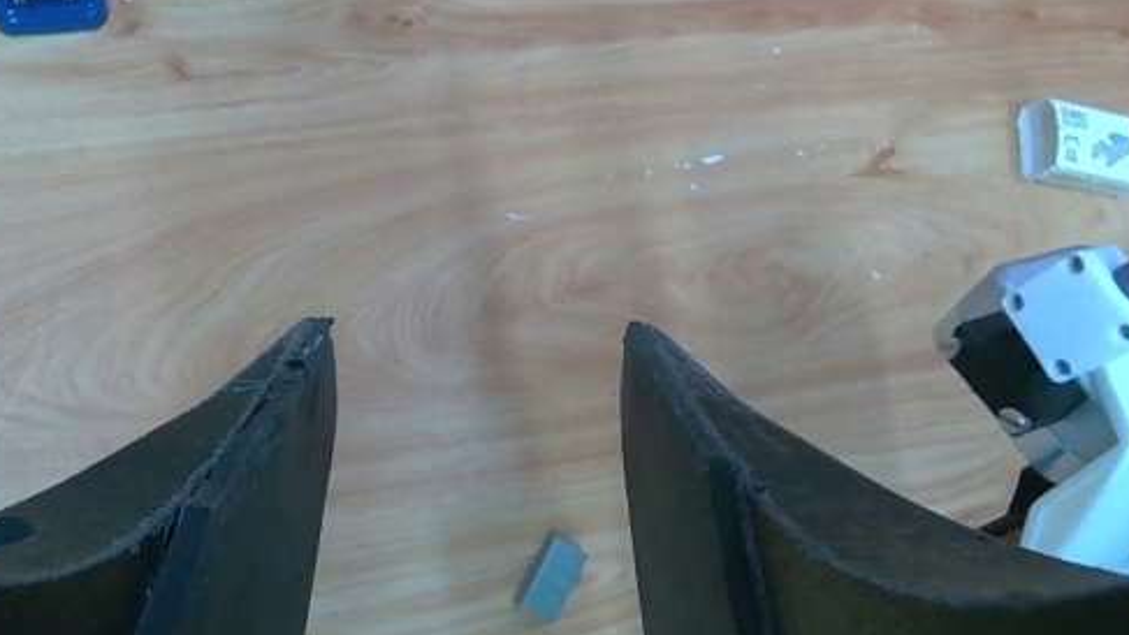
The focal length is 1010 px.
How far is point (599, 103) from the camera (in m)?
0.354
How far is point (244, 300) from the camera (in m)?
0.303
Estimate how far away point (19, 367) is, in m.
0.280
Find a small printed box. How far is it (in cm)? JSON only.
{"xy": [1086, 142], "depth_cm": 39.8}
